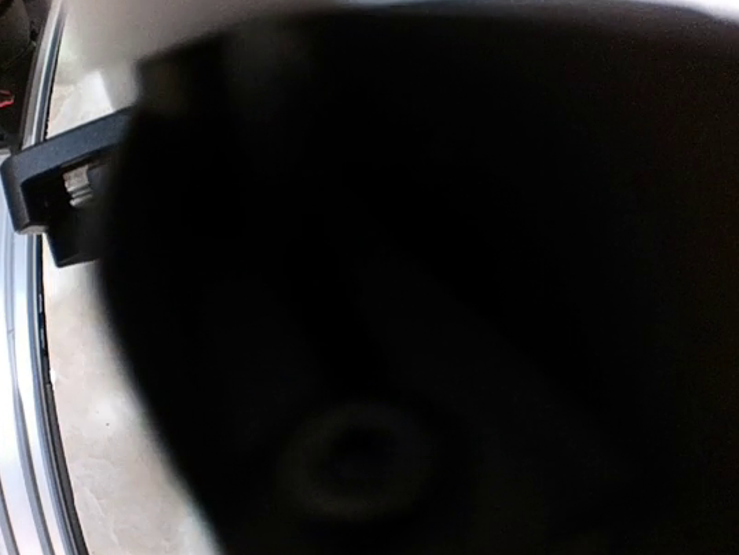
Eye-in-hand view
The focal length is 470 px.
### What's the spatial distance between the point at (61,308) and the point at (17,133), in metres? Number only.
0.142

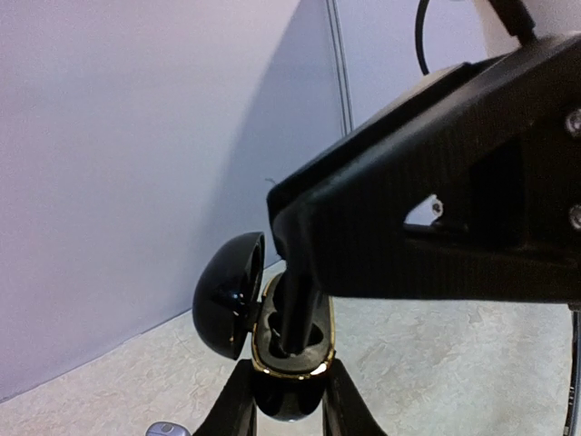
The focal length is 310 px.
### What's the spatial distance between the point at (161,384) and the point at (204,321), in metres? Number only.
0.471

